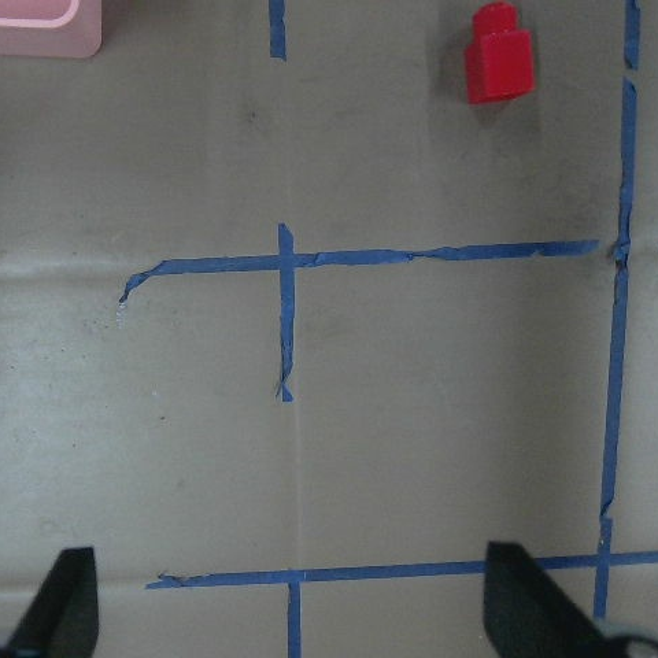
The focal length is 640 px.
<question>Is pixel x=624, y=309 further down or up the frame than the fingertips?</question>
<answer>up</answer>
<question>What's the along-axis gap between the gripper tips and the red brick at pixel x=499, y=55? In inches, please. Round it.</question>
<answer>10 in</answer>
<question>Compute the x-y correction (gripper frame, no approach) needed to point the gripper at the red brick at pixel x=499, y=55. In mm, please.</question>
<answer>right by 149 mm and up by 201 mm</answer>
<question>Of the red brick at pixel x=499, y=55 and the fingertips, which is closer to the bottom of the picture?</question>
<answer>the fingertips</answer>
